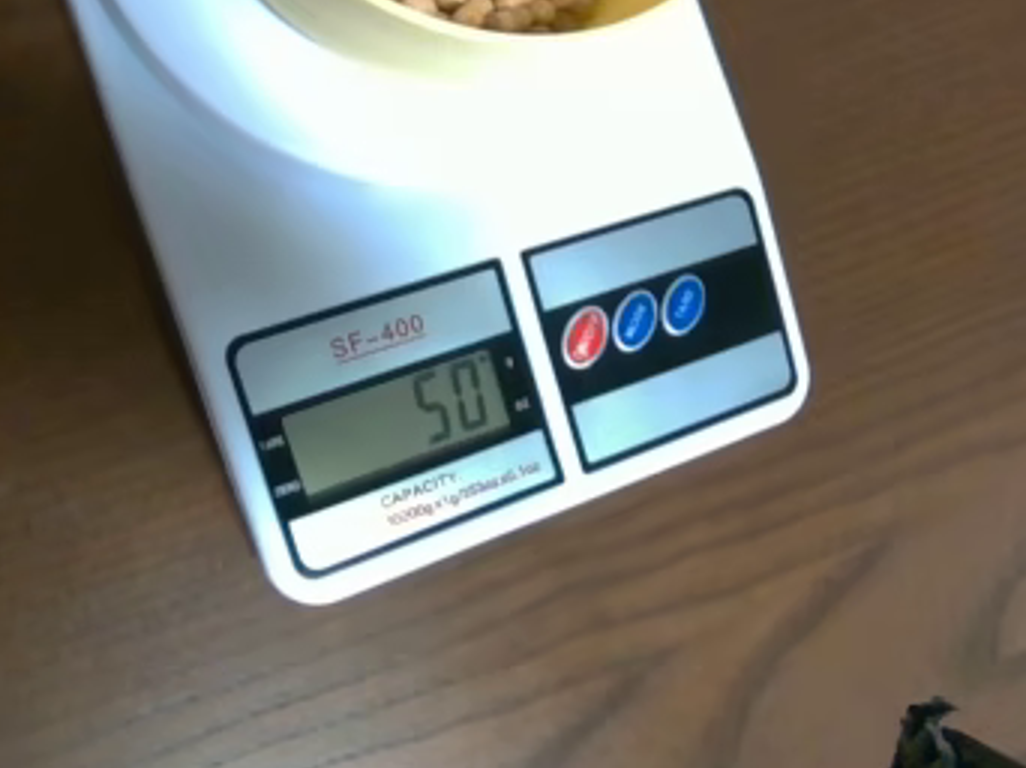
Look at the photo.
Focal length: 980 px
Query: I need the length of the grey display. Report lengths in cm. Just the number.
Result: 5.0
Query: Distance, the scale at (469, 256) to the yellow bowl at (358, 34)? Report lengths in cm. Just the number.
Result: 6.1
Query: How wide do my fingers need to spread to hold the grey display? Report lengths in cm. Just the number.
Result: 1.8
